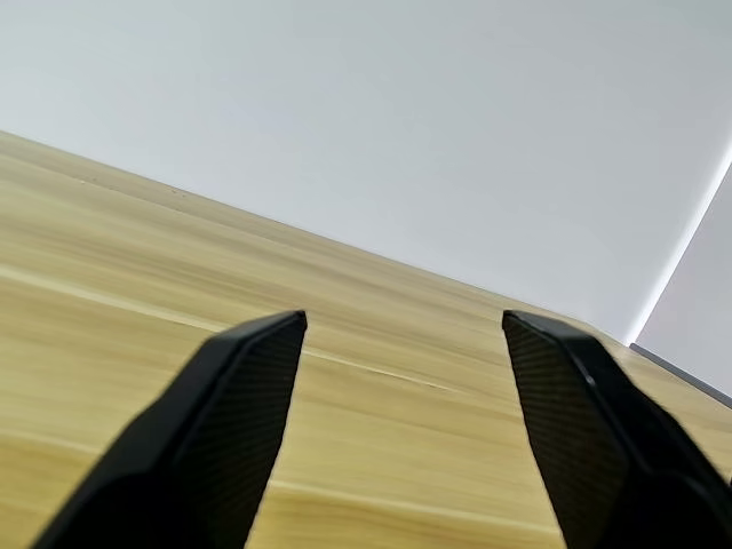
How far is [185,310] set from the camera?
255mm

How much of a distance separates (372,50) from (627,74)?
41.0cm

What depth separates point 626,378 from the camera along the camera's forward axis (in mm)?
64

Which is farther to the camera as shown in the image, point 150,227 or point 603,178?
point 603,178

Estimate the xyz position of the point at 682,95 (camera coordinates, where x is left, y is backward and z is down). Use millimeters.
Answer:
(-512, -563, -324)

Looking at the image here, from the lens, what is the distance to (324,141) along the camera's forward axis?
53.3cm

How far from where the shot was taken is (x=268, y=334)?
0.077 meters

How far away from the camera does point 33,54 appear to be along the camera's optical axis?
46.5 cm

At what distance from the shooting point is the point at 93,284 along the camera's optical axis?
0.247 m

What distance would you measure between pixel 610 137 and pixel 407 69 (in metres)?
0.358

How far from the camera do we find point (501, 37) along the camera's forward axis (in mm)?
509

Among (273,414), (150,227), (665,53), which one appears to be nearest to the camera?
(273,414)

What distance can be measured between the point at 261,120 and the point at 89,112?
0.242m

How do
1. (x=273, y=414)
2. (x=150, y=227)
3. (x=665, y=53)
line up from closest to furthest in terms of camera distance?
(x=273, y=414) < (x=150, y=227) < (x=665, y=53)

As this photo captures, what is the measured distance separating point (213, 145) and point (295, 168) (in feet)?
0.402

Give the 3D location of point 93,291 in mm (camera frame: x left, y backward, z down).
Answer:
(192, -239, 0)

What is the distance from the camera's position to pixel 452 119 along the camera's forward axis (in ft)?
1.785

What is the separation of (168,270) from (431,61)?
0.464 metres

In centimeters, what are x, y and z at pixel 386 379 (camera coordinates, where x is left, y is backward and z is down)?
(-1.0, -25.3, 6.4)

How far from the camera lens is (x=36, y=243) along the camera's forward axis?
0.889ft

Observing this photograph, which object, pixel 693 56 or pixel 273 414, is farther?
pixel 693 56

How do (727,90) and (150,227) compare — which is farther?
(727,90)

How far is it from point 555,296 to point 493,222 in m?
0.201
